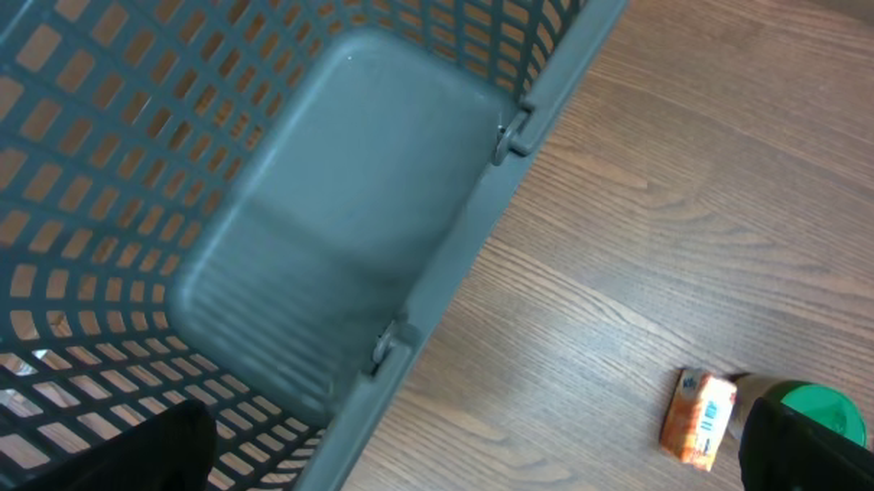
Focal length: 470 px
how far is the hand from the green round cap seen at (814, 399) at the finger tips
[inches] Approx. 14.6 in
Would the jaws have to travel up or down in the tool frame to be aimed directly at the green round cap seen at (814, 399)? Down
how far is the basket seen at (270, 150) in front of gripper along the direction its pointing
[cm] Approx. 39.5 cm
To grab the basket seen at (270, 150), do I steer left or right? Left
